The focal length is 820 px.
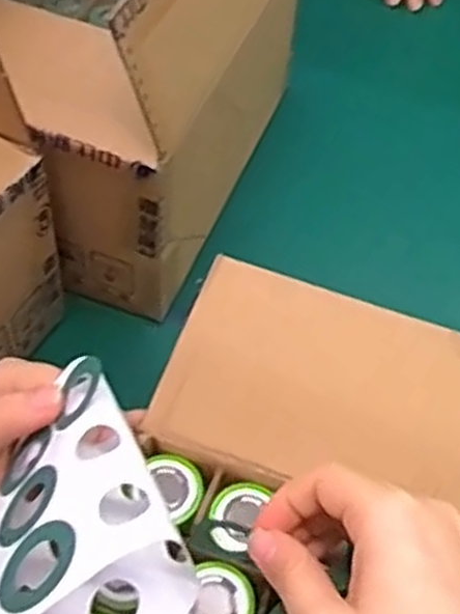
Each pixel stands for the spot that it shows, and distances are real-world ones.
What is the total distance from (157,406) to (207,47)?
0.781ft

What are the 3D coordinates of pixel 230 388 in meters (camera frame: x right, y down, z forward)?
(0.000, 0.037, 0.382)

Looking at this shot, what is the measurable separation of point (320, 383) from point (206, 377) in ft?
0.18

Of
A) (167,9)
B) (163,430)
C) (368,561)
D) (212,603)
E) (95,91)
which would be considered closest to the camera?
(368,561)

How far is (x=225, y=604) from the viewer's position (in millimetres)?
339

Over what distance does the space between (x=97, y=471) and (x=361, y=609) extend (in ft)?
0.33

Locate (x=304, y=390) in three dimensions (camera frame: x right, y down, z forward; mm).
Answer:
(35, 39, 385)

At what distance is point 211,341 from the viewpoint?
0.39m

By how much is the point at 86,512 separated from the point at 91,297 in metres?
0.33

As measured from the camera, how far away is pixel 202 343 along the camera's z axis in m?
0.39

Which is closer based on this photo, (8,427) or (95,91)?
(8,427)

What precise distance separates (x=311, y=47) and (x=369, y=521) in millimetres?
607

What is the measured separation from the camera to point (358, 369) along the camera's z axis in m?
0.39

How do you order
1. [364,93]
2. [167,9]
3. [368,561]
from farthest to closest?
[364,93] > [167,9] > [368,561]

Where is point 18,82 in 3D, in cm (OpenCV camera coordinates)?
(-13.6, -14.5, 52.7)

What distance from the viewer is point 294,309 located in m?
0.39

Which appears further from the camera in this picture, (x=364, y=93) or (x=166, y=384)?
(x=364, y=93)

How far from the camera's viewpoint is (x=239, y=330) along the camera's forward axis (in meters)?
0.39

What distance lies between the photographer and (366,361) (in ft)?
1.27

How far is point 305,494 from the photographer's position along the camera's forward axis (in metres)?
0.31

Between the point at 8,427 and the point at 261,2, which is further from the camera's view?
the point at 261,2

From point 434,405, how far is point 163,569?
6.06 inches

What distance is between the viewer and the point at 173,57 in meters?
0.46
